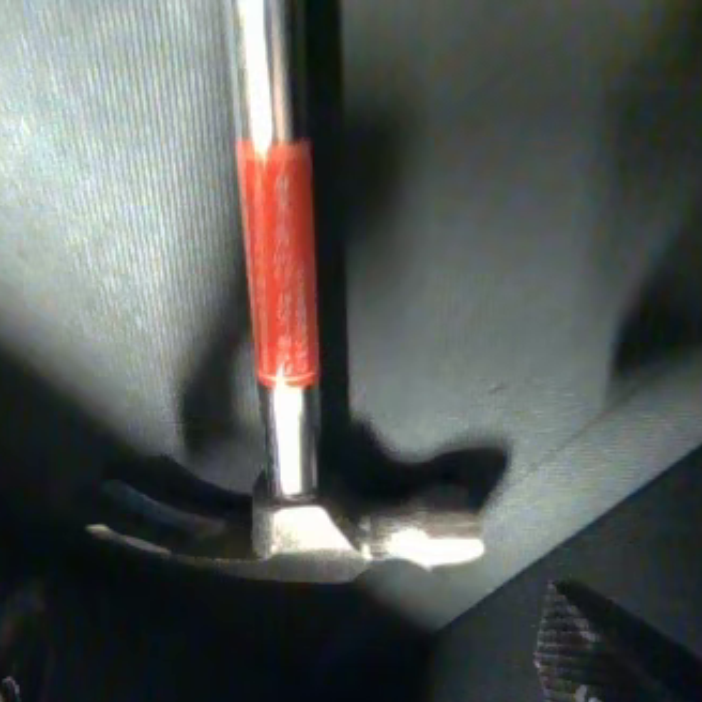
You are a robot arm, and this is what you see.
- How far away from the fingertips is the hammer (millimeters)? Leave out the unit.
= 31
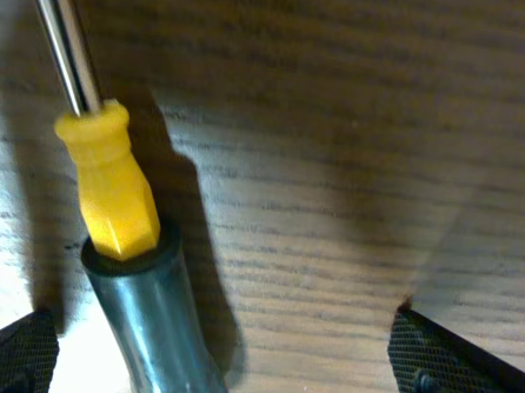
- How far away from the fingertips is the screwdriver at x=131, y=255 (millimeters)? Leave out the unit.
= 43
